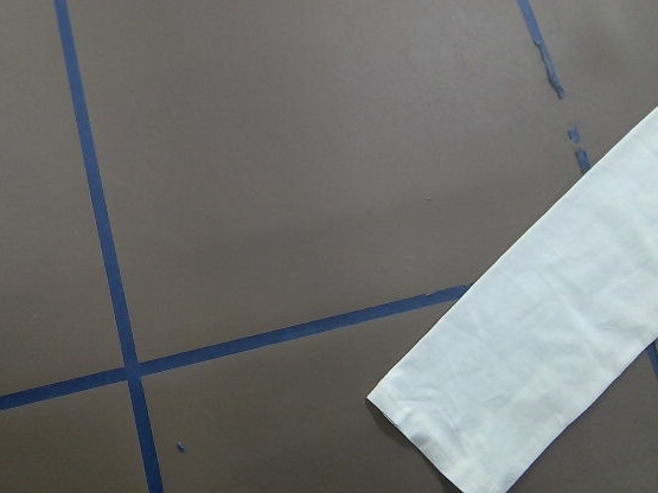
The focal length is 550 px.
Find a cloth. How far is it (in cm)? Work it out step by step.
Location: (561, 313)
Edge pixels: (508, 251), (626, 365)
Apparent span = √((626 - 508)² + (365 - 251)²) = 164 px
Physical span ≈ 12.8 cm
Distance from the camera = focal length · physical span / apparent span = 550 · 12.8 / 164 = 42.9 cm
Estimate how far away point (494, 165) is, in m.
0.46
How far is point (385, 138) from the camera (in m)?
0.46
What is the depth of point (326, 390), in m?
0.41
